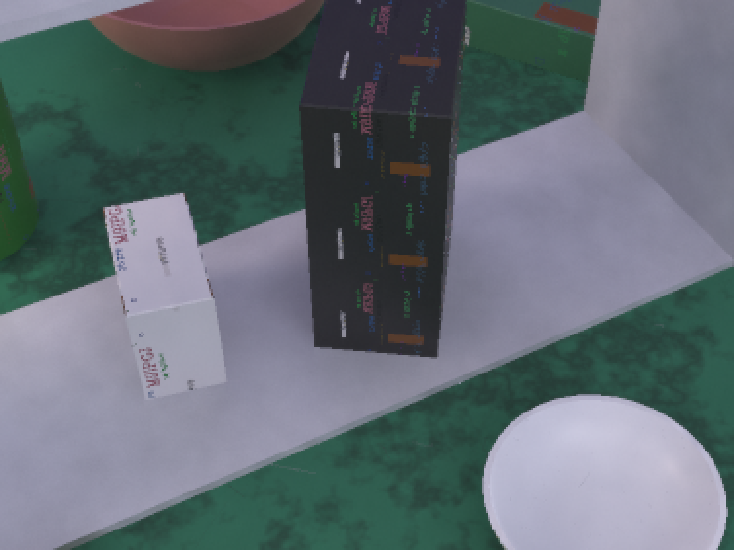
Can you measure the surface at (153, 467) to the surface at (426, 420)?
a: 9 cm
b: 14 cm
Answer:
b
I need to know which is nearer the camera, the surface at (71, 254) or the surface at (153, 467).
a: the surface at (153, 467)
b: the surface at (71, 254)
Answer:
a
If I'm looking through this camera, how far away is the surface at (352, 108)?
a: 77 cm
b: 20 cm
c: 49 cm
d: 31 cm
Answer:
c
